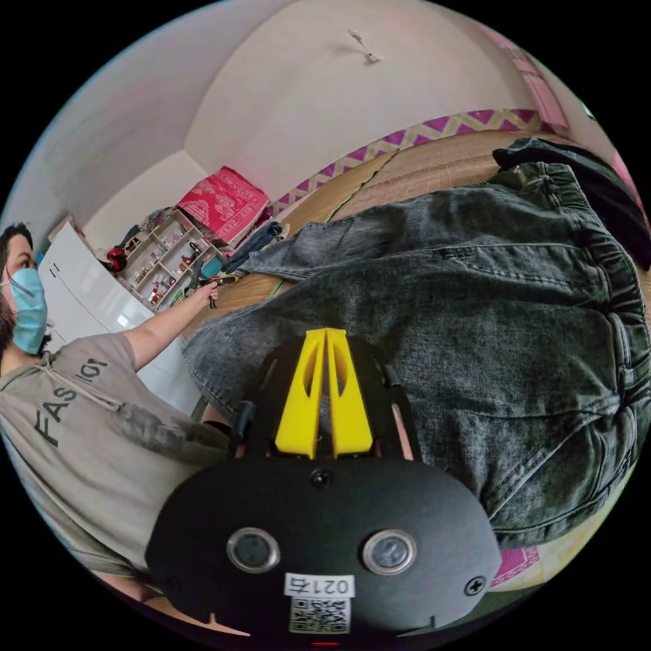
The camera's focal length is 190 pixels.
estimated depth of pixel (449,342) = 20 cm
pixel (238,368) camera depth = 45 cm
sensor-to-pixel (166,368) distance = 225 cm
distance between pixel (422,235) and pixel (222,319) = 74 cm
depth reading for pixel (422,235) = 35 cm
est. distance pixel (187,203) to pixel (238,368) = 344 cm
camera-to-pixel (187,203) distance = 218 cm
